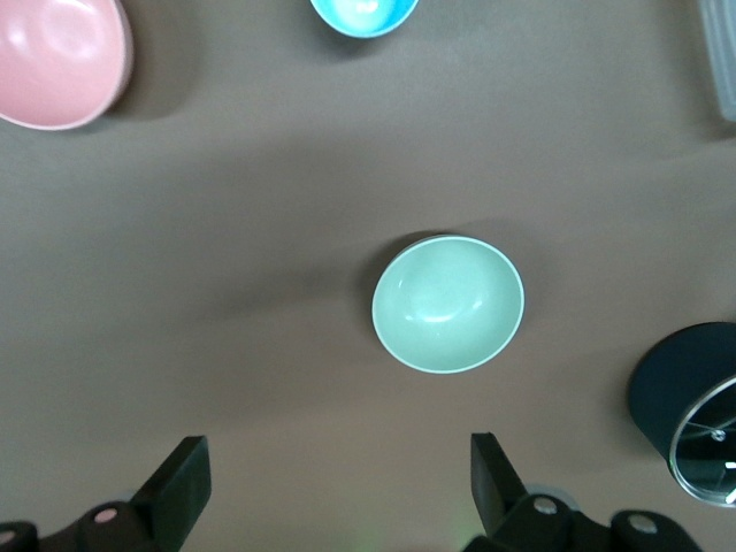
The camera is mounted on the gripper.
1. distance from camera to the surface at (265, 188) (centimeters)?
40.1 centimeters
2. distance from camera to the surface at (446, 252) (centimeters)?
42.0 centimeters
3. distance from camera to the surface at (412, 43) (centimeters)?
35.8 centimeters
4. distance from camera to the surface at (583, 179) (centimeters)?
40.2 centimeters
